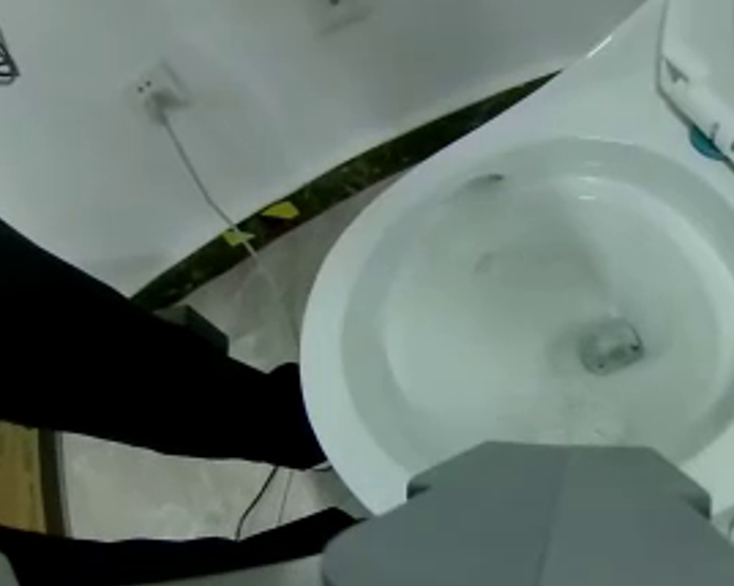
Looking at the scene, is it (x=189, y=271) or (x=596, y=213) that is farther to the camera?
(x=189, y=271)

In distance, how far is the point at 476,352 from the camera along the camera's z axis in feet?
1.370

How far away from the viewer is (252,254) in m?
1.003

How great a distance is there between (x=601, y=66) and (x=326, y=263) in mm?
322

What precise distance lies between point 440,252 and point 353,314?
11.9cm

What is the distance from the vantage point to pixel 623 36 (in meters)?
0.314

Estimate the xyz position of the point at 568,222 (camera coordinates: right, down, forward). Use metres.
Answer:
(0.208, -0.081, 0.404)

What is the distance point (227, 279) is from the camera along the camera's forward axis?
3.380ft

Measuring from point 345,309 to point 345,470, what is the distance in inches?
4.92

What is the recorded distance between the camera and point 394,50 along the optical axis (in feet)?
2.523

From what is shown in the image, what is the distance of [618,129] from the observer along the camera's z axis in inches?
12.86

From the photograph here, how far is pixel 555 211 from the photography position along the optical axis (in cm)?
40.4

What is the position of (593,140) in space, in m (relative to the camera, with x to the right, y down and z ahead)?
(0.198, -0.151, 0.335)

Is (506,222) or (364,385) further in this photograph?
(506,222)

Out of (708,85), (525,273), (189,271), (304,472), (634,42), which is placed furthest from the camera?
(189,271)

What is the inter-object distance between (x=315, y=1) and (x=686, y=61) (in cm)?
61.8

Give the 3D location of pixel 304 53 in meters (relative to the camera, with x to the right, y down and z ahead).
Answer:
(-0.137, -0.419, 0.741)

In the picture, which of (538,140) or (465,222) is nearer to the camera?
(538,140)

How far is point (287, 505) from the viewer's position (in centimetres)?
77.0

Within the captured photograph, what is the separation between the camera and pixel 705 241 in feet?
0.970

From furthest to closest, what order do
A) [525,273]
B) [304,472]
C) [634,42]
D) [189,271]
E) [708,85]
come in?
[189,271], [304,472], [525,273], [634,42], [708,85]

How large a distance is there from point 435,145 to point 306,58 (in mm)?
344

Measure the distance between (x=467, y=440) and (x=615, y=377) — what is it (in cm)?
20.8
